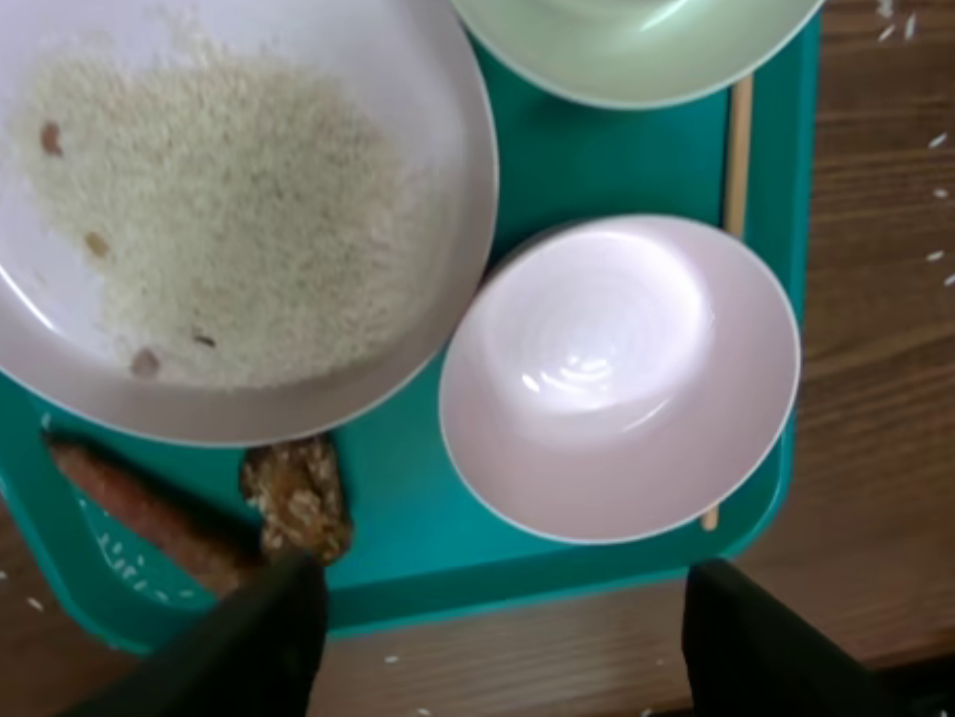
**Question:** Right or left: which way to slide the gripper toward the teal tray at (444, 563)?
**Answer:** Easy: left.

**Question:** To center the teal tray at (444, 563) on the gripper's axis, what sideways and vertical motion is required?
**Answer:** Move 1.1 in left and 5.8 in down.

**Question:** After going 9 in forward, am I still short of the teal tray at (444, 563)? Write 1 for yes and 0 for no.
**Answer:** 0

